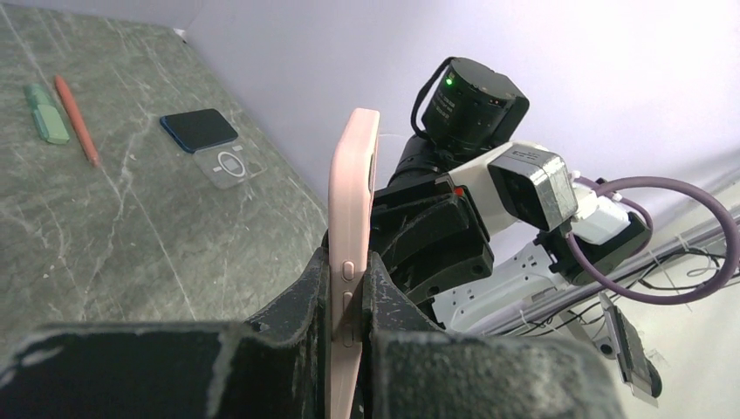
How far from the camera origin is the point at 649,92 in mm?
711

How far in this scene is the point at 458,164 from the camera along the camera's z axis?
30.1 centimetres

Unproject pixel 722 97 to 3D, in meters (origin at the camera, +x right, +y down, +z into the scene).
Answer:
(0.655, -0.213, 0.692)

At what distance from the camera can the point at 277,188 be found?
743 mm

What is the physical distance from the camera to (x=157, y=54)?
0.687 metres

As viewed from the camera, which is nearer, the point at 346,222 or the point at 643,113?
the point at 346,222

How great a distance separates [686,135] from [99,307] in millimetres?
983

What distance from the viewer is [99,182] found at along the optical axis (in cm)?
44.5

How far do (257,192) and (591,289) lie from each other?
0.736 m

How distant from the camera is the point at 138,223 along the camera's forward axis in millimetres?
456

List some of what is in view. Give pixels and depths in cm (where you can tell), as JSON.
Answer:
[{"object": "clear cover", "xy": [229, 165]}, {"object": "orange pen", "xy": [78, 130], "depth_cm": 45.7}, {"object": "green marker", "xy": [44, 113], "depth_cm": 42.8}]

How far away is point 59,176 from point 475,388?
521mm

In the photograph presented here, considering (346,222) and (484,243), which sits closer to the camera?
(346,222)

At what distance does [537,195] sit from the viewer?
0.685 ft

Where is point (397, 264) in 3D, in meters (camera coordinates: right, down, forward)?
(0.019, 0.036, 0.256)

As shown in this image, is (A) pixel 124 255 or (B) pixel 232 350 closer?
(B) pixel 232 350

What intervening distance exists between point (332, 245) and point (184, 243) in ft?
1.443

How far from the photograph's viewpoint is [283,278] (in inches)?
23.72
